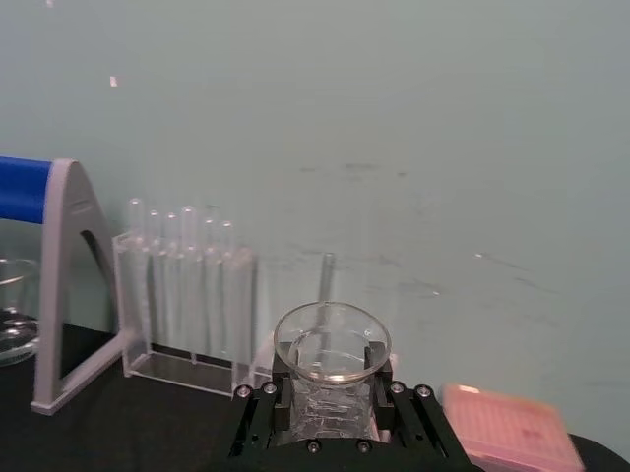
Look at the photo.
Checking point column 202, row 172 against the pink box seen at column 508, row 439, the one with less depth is the pink box seen at column 508, row 439.
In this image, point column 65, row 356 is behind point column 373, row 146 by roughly 11.2 centimeters.
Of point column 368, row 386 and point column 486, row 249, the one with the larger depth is point column 486, row 249.
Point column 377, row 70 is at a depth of 38.9 centimeters.
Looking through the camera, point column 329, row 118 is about 41.4 centimeters away.
